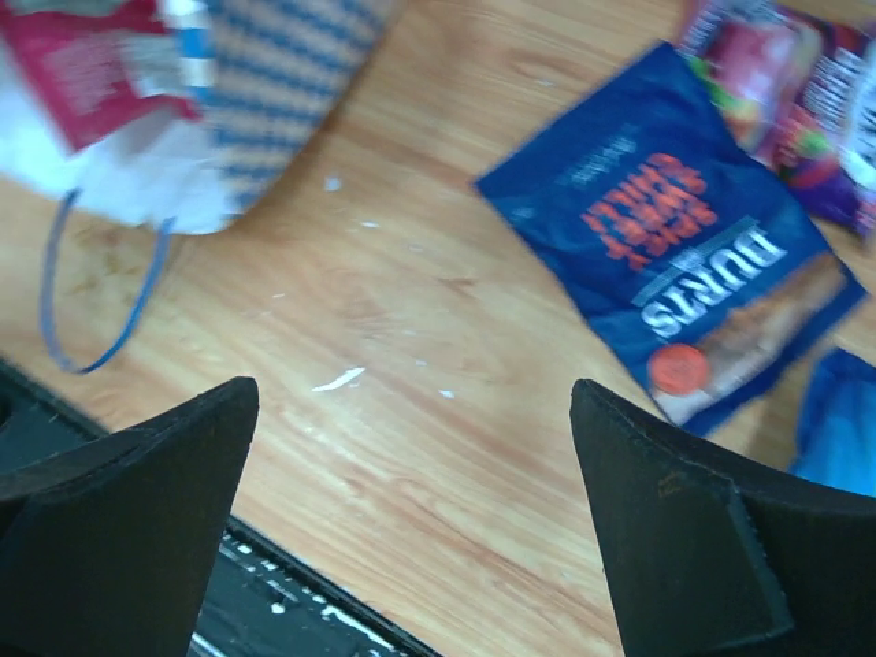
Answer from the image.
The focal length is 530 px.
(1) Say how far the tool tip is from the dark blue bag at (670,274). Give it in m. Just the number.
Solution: 0.210
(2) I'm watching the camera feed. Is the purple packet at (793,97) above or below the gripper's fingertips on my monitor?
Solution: Above
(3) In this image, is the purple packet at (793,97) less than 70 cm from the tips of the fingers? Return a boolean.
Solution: True
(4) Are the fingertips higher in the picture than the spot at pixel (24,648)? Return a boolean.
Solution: True
